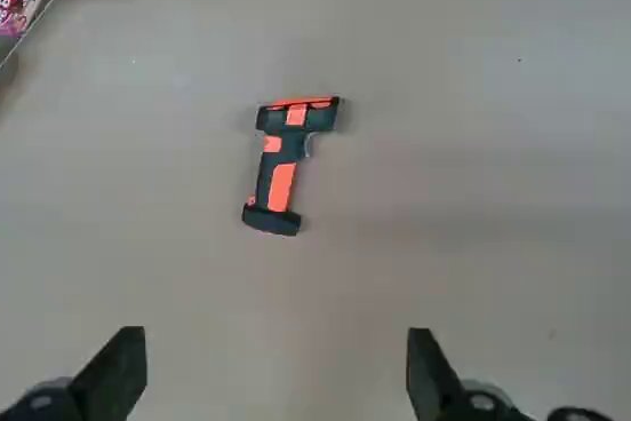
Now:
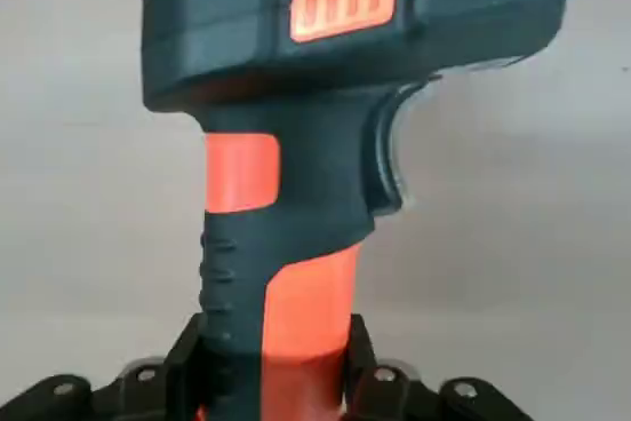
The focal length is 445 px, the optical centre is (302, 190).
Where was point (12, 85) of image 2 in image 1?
[149, 66]
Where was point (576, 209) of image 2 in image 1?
[492, 147]
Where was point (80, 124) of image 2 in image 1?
[190, 90]
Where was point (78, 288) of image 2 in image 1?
[183, 194]
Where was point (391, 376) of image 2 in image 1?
on the gripper
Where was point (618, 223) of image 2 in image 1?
[518, 156]
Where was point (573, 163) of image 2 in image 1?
[490, 117]
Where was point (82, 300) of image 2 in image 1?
[186, 201]
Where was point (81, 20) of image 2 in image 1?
[194, 27]
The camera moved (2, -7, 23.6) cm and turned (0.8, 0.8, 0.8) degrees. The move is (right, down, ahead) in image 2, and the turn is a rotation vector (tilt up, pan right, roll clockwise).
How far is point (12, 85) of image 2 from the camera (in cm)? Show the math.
Same point in image 1: (149, 66)
Lens distortion: small
With the camera's turn undone = (149, 66) rotated by (-0.8, -0.8, -0.8) degrees = (141, 74)
Parallax in x = 141 − 12 = 129 px
Pixels from centre = 141 − 302 = -161 px
Depth = (focal length × move right − pixels from centre × move ahead) ÷ parallax = (445 × 2 − (-161) × 23.6) ÷ 129 = (890 − (-3799.6)) ÷ 129 = 4689.6 ÷ 129 = 36.4 cm
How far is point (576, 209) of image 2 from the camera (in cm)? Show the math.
Same point in image 1: (492, 147)
Lens distortion: small
With the camera's turn undone = (492, 147) rotated by (-0.8, -0.8, -0.8) degrees = (484, 151)
Parallax in x = 484 − 576 = -92 px
Pixels from centre = 484 − 302 = 182 px
Depth = (focal length × move right − pixels from centre × move ahead) ÷ parallax = (445 × 2 − 182 × 23.6) ÷ (-92) = (890 − 4295.2) ÷ (-92) = -3405.2 ÷ (-92) = 37.0 cm
